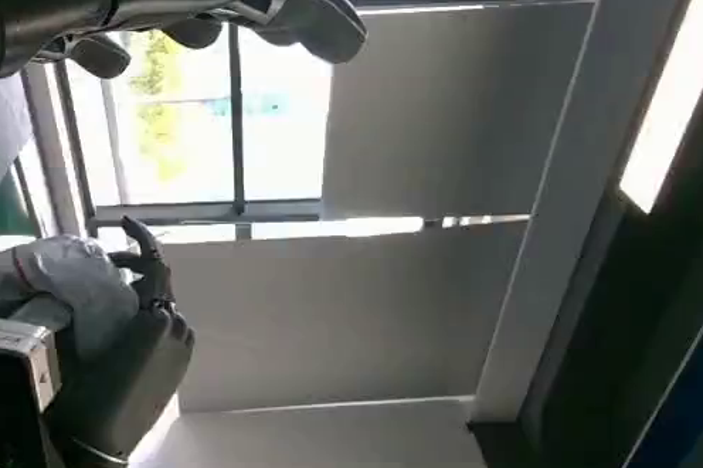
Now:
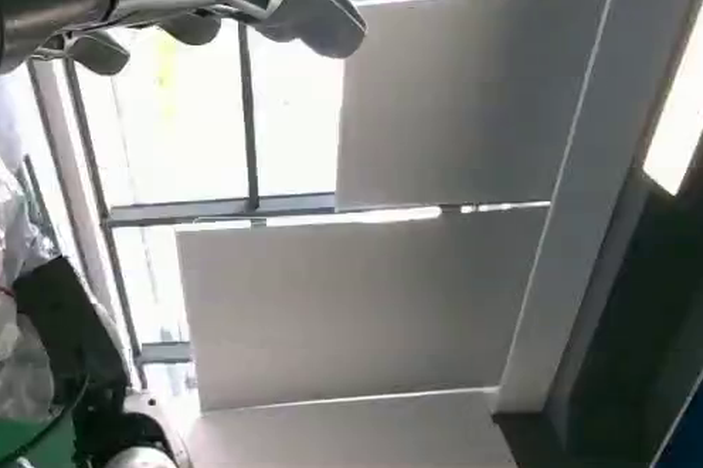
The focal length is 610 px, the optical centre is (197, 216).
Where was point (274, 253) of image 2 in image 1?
[258, 264]
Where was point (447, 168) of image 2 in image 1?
[428, 179]
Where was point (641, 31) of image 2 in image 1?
[622, 53]
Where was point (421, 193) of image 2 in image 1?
[405, 202]
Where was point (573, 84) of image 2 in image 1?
[555, 101]
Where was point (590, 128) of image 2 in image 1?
[570, 145]
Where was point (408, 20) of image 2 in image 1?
[397, 32]
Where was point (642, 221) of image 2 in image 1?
[616, 240]
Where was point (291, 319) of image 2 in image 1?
[272, 324]
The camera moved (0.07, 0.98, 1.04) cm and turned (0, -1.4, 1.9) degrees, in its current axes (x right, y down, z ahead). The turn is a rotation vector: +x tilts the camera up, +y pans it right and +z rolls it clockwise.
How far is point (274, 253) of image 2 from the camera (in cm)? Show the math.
In image 1: (258, 264)
Lens distortion: small
Without the rotation = (258, 264) rotated by (0, 1.4, -1.9) degrees = (275, 262)
Disparity in y = 262 − 253 = 9 px, too small to triangulate
Depth by eye ≈ 233.3 cm
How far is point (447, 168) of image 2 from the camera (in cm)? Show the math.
In image 1: (428, 179)
Lens distortion: small
Without the rotation = (428, 179) rotated by (0, 1.4, -1.9) degrees = (444, 171)
Disparity in x = 444 − 447 = -3 px, too small to triangulate
Depth by eye ≈ 209.3 cm
